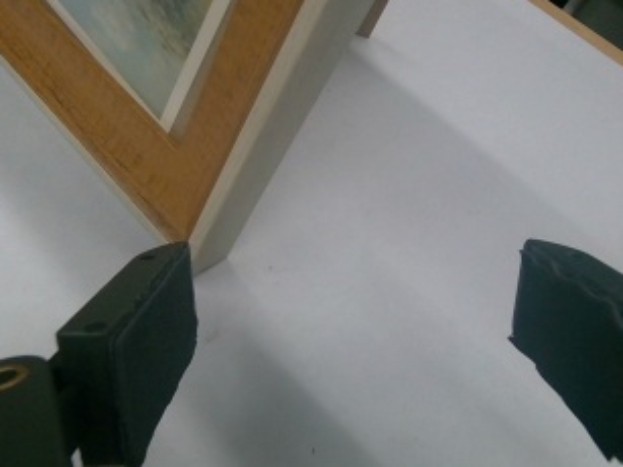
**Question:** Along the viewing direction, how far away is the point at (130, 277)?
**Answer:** 3.0in

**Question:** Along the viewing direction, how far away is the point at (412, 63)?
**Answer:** 10.2in

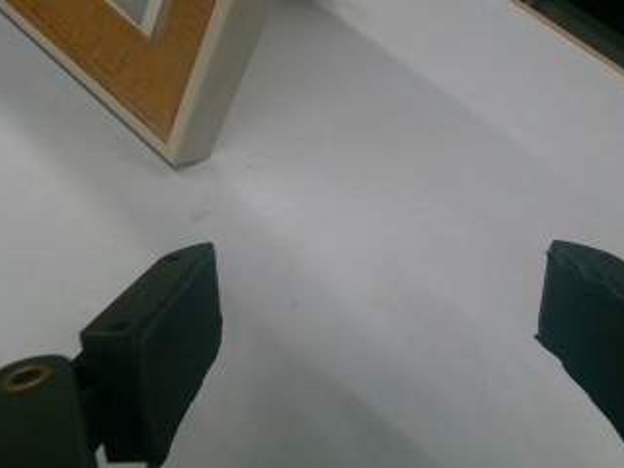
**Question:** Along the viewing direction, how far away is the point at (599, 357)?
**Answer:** 2.9in

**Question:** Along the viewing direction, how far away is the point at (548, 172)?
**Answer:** 9.1in

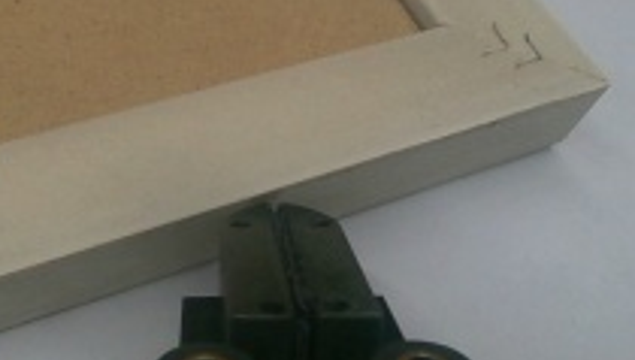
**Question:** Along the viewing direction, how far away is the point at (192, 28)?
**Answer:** 5.3in

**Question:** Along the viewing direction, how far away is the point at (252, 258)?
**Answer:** 3.2in

